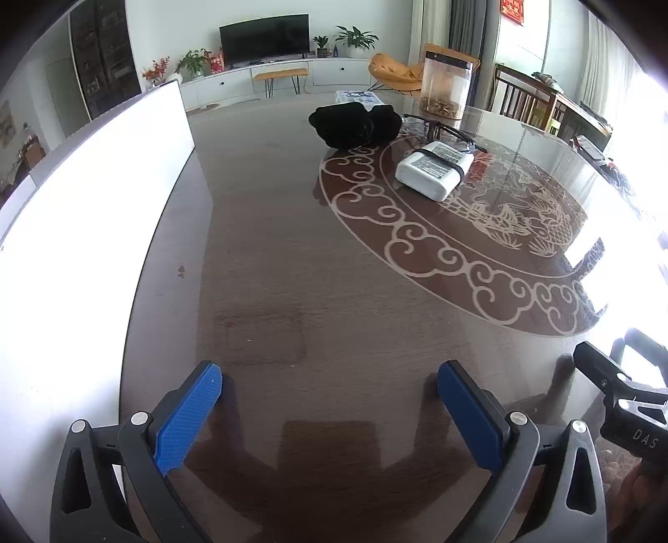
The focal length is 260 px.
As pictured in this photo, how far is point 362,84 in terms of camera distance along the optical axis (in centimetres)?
198.4

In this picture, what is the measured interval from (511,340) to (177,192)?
0.29 meters

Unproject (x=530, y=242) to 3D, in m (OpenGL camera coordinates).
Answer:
(0.167, 0.039, -0.162)

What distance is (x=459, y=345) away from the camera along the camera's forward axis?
0.12 metres

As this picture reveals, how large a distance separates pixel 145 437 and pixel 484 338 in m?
0.16

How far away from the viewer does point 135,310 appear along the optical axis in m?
0.13

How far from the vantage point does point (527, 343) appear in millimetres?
116

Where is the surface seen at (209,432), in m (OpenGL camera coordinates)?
(-0.054, -0.066, -0.096)

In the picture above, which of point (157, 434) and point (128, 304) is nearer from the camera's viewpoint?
point (157, 434)

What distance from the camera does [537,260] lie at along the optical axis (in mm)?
151

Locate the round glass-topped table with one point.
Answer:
[292, 292]

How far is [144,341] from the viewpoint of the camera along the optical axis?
0.394ft

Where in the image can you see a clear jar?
(444, 85)

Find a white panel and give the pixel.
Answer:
(83,188)

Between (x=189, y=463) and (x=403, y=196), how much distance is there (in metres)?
0.22

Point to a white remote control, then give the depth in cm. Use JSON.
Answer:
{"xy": [434, 169], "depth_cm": 18.1}

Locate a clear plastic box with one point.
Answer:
[357,97]

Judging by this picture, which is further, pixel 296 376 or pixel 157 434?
pixel 296 376

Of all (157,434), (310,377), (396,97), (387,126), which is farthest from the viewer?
(396,97)

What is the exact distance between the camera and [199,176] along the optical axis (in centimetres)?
21.5

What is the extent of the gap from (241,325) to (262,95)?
2.75 metres

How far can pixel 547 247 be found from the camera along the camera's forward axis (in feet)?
0.52
